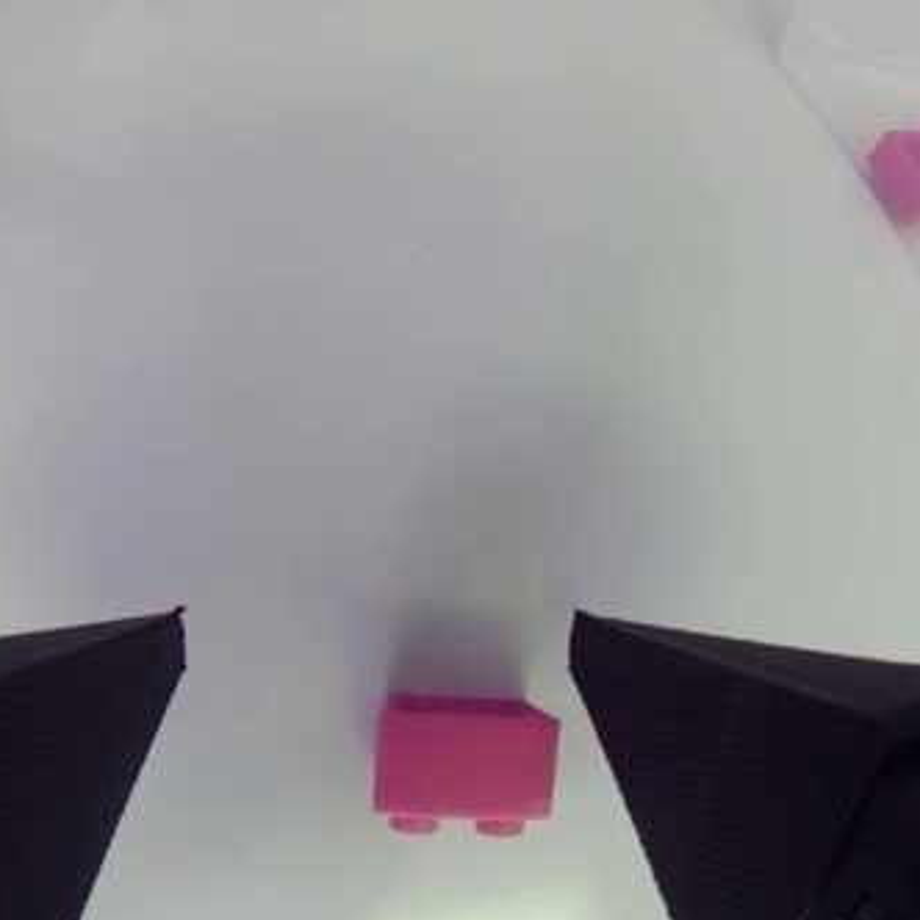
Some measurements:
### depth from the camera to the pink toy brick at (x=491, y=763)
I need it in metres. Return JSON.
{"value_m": 0.099}

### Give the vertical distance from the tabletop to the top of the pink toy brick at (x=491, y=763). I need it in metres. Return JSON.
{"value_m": 0.030}

